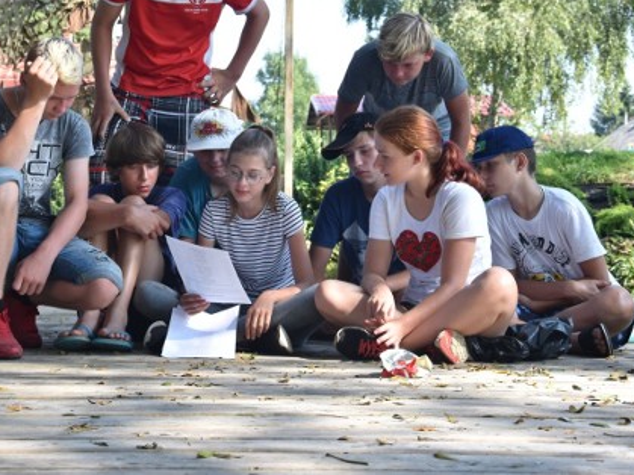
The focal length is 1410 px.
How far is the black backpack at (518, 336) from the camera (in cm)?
512.5
